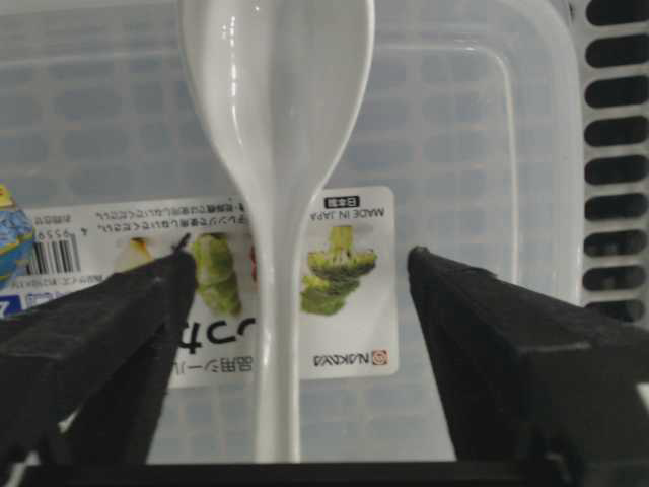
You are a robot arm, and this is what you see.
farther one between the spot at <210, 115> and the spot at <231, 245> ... The spot at <231, 245>.
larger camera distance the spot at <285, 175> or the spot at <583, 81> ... The spot at <583, 81>.
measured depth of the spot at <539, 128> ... 167 mm.
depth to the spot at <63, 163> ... 167 mm.
